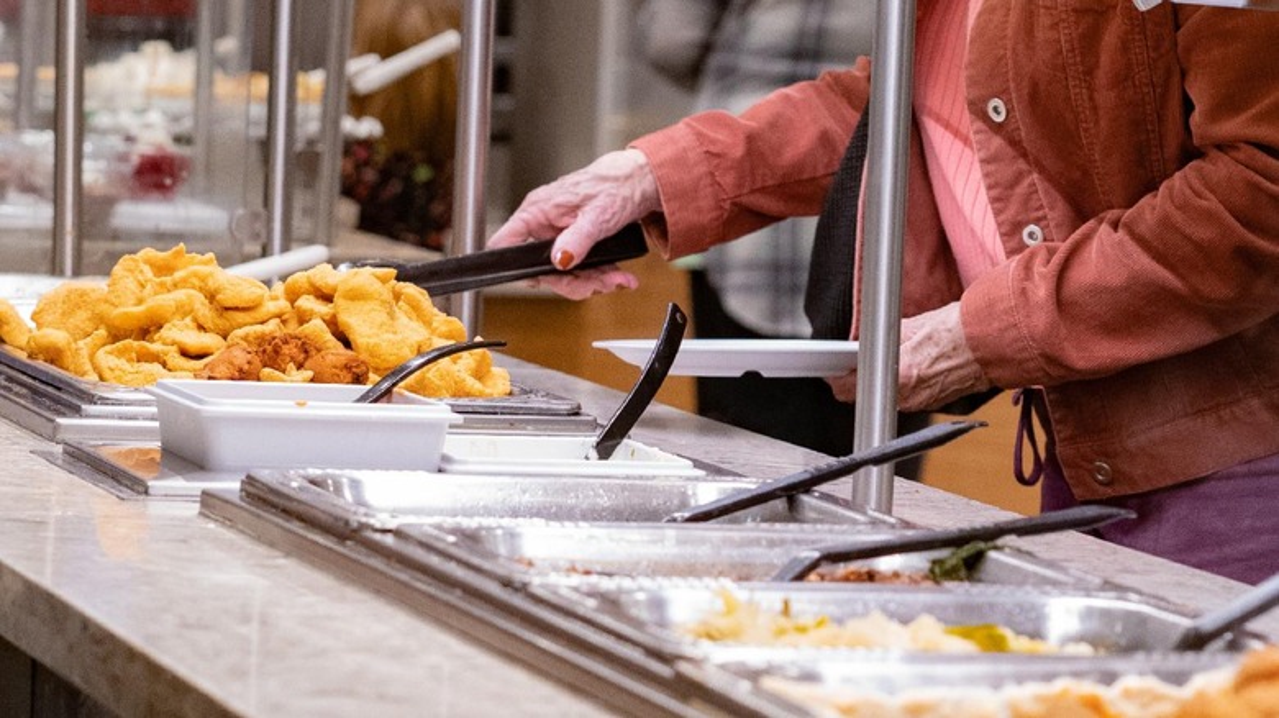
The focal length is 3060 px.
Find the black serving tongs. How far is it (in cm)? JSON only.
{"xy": [950, 538], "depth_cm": 212.9}
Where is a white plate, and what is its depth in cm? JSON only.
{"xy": [748, 356], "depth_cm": 288.6}
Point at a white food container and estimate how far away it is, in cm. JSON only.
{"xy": [297, 425], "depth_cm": 248.0}
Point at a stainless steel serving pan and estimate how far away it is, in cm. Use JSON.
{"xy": [897, 602], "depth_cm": 197.2}
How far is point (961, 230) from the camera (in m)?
3.279
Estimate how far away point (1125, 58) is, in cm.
289.0
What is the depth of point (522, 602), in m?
1.940
